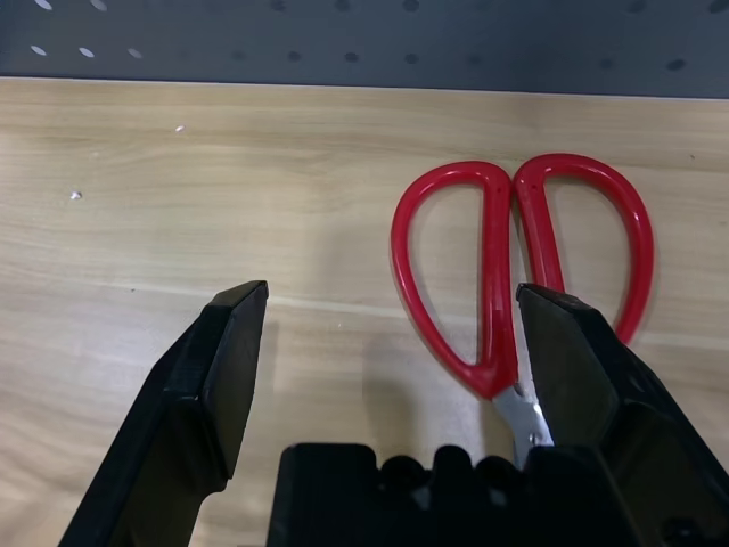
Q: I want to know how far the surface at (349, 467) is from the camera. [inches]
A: Approximately 2.5 inches
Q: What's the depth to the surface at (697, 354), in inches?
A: Approximately 5.4 inches
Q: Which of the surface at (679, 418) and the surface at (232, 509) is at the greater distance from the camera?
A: The surface at (232, 509)
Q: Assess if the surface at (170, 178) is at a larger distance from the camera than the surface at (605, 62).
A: Yes
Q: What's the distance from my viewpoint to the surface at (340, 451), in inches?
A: Approximately 2.5 inches
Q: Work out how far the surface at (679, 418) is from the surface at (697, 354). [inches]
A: Approximately 3.4 inches
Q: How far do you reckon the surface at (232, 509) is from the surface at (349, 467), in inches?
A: Approximately 3.9 inches
